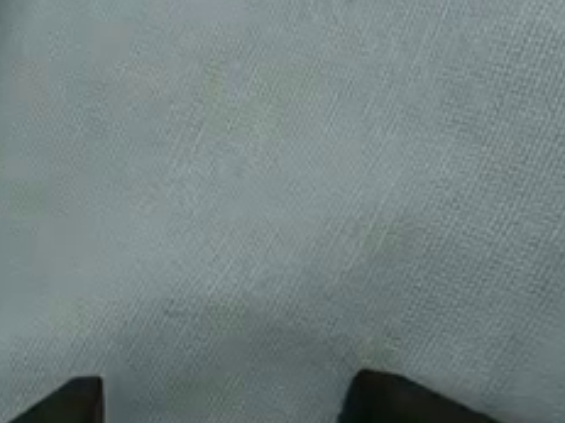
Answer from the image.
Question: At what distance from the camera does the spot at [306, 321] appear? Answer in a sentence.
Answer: The distance between the lens and the spot at [306, 321] is 10.9 cm.

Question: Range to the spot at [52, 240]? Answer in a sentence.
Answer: The spot at [52, 240] is at a depth of 12.1 cm.

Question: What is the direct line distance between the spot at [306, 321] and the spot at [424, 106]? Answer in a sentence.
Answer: The actual distance between the spot at [306, 321] and the spot at [424, 106] is close to 3.3 cm.

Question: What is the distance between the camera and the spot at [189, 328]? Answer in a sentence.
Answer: The camera is separated from the spot at [189, 328] by 11.1 cm.

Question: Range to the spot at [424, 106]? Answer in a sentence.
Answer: The spot at [424, 106] sits 11.0 cm from the camera.

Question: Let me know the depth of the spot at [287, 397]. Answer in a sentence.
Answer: The z-distance from the camera to the spot at [287, 397] is 10.9 cm.

